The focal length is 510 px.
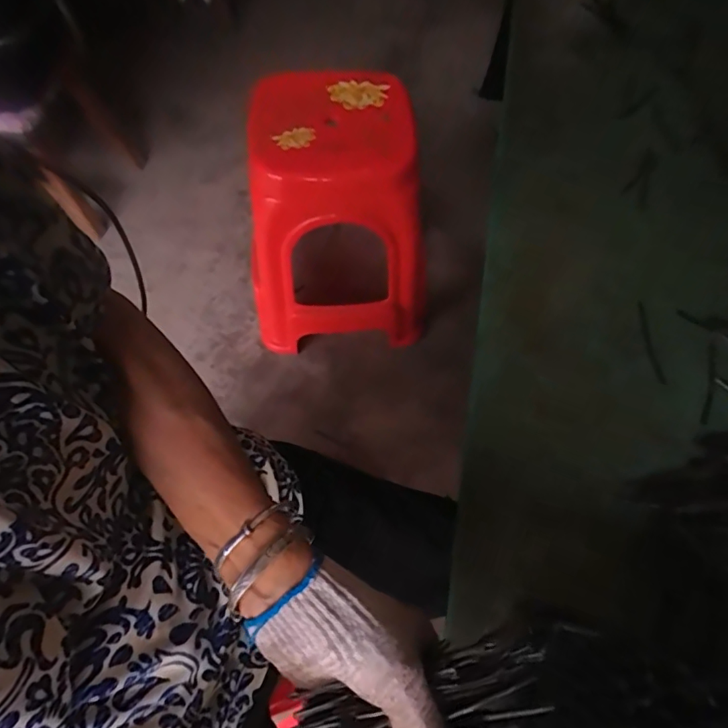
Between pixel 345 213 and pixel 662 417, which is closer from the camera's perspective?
pixel 662 417

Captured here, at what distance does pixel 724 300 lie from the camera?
0.514 m

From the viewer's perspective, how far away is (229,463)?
30.8 centimetres

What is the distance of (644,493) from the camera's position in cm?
43.1

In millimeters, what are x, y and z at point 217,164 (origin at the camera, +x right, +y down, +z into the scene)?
(-428, -581, 1480)

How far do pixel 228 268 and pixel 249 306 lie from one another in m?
0.202

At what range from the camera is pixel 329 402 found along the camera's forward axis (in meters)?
1.117

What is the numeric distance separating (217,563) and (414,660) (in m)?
0.119

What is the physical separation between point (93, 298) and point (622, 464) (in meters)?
0.434

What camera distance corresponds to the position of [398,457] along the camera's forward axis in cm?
104.8

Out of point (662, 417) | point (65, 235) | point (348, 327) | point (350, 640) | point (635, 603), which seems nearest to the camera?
point (350, 640)

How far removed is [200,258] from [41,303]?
1154 millimetres

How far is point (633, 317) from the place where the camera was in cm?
50.9

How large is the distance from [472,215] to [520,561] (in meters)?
0.907

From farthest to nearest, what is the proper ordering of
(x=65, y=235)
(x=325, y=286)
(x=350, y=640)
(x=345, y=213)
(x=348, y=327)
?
(x=325, y=286), (x=348, y=327), (x=345, y=213), (x=65, y=235), (x=350, y=640)

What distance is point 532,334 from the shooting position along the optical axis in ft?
1.661

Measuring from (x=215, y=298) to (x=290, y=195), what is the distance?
0.528 metres

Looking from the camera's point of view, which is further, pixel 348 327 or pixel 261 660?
pixel 348 327

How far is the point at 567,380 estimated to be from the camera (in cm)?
48.5

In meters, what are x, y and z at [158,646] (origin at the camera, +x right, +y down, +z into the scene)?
(-0.131, 0.180, 0.322)

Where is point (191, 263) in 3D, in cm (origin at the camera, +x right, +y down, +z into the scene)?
(-45.8, -26.6, 134.5)

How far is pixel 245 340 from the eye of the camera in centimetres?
120.4

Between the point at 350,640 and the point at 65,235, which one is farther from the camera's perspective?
the point at 65,235
